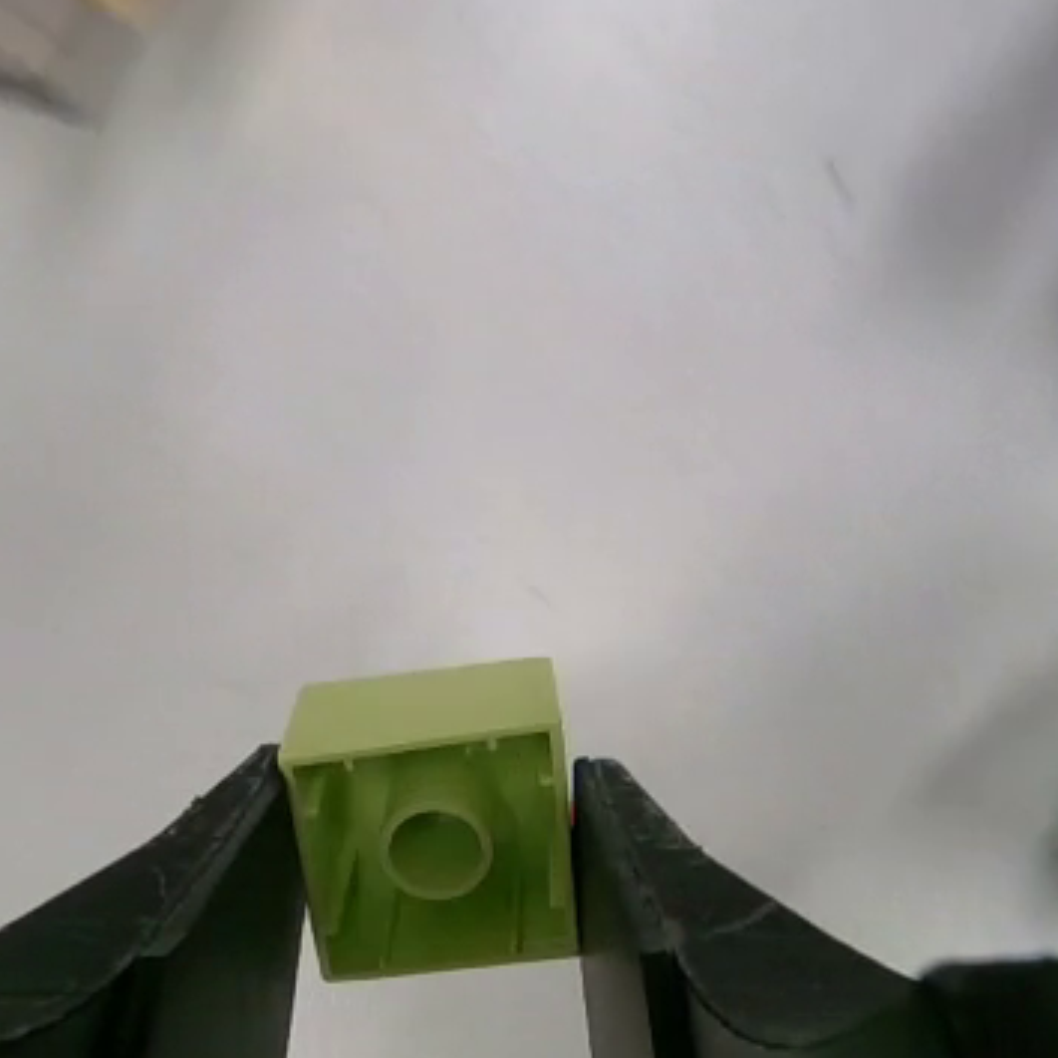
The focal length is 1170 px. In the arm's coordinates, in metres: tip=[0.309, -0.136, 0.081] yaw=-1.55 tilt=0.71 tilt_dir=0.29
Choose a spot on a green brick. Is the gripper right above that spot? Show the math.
Green brick: at (425, 775)
Where the gripper would land: (438, 777)
Offset right in the picture ≈ 0.000 m
Offset up in the picture ≈ 0.002 m
Picture right, in the arm's axes = (cos(yaw), sin(yaw)) = (cos(-1.55), sin(-1.55)) = (0.021, -1.000)
Picture up, in the arm's axes = (-sin(yaw), cos(yaw)) = (1.000, 0.021)
Move = offset right × picture right + offset up × picture up = 0.000 × (0.021, -1.000) + 0.002 × (1.000, 0.021) = (0.002, 0.000) m
New position = tip + move = (0.309, -0.136) + (0.002, 0.000) = (0.311, -0.136) m
Distance to move = √(0.002² + 0.000²) = 0.002 m
Lined up (within 0.02 m)? 0.002 < 0.02, so yes
